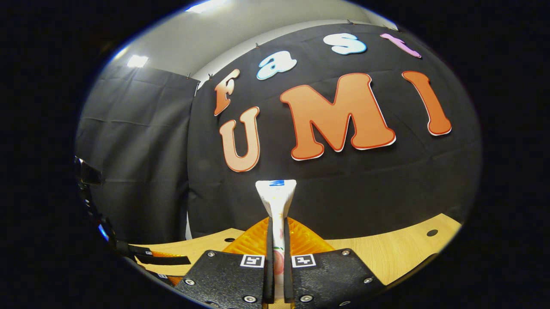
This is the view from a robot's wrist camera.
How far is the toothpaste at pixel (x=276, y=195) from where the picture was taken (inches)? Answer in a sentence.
Looking through the camera, the toothpaste at pixel (x=276, y=195) is about 5.8in away.
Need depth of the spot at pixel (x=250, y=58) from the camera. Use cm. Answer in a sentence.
The camera sees the spot at pixel (x=250, y=58) at a depth of 64.2cm.
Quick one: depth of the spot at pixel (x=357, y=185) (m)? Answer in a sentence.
The distance from the camera to the spot at pixel (x=357, y=185) is 0.370m.
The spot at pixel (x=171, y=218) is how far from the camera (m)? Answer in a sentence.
From the lens, the spot at pixel (x=171, y=218) is about 0.596m away.
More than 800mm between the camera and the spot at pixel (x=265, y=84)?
No
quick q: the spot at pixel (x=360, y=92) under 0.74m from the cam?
Yes
